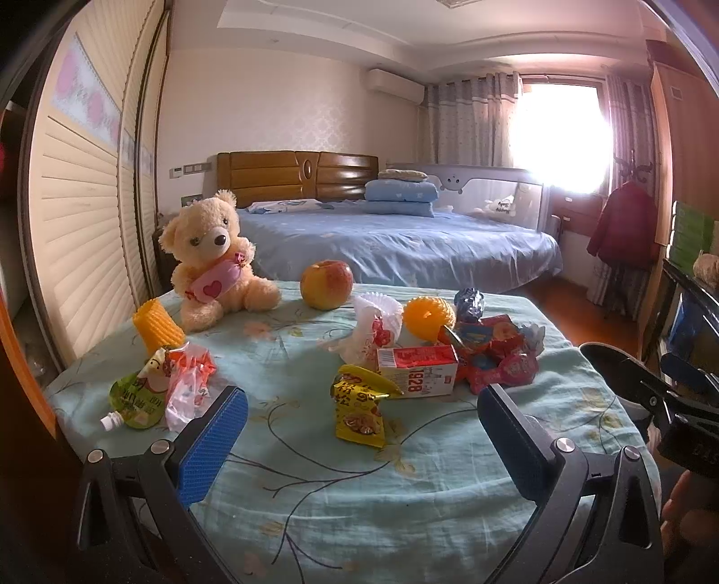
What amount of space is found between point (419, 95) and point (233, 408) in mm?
3784

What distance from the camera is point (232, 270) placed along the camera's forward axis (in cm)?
39.2

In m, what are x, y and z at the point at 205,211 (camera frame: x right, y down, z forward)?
(-0.241, -0.148, 0.354)

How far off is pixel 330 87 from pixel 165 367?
10.120 ft

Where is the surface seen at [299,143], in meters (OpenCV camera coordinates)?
(-0.628, -1.593, 2.299)

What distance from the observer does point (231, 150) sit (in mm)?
1952

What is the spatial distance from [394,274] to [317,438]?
0.516m

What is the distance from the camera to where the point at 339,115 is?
94.69 inches

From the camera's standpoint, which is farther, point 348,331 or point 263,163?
point 263,163

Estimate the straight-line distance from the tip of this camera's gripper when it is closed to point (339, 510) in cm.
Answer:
12.1

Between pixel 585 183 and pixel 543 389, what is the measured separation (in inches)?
105.05

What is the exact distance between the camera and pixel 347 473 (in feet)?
0.647

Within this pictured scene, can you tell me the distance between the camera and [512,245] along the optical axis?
1.132m

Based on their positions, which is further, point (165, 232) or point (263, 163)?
point (263, 163)

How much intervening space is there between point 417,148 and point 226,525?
3.800m

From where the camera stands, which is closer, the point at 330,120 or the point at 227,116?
the point at 227,116

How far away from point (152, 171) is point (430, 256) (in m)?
2.271

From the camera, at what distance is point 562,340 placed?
0.382 metres

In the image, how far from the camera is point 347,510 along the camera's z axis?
0.543ft

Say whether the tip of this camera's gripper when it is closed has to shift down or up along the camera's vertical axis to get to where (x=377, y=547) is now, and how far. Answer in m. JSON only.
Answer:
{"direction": "down", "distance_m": 0.128}

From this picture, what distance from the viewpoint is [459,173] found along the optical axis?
211.4 centimetres

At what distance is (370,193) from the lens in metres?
1.833

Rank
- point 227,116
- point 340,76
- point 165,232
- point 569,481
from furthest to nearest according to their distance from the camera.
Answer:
point 340,76 > point 227,116 > point 165,232 > point 569,481

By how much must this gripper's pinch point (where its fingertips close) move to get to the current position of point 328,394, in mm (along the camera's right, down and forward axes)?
(-39, 57, 157)

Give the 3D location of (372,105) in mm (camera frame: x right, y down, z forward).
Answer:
(96, -2317, 2556)

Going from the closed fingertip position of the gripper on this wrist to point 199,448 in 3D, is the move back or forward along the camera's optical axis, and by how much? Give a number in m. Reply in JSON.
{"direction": "back", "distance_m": 0.064}

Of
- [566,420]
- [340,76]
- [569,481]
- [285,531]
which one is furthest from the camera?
[340,76]
